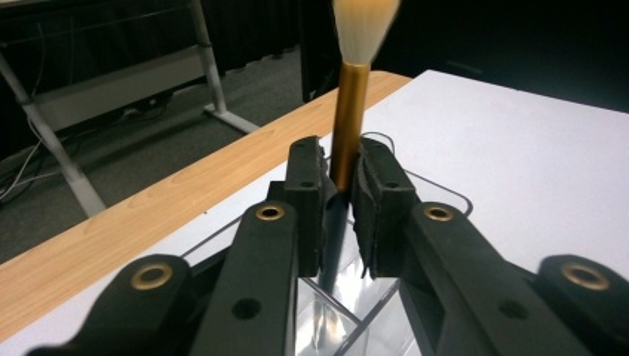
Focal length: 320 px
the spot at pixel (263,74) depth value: 230.3 cm
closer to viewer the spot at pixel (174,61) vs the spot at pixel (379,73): The spot at pixel (379,73)
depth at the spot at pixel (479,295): 5.2 cm
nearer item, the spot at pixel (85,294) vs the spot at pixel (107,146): The spot at pixel (85,294)
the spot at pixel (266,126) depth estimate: 42.5 cm
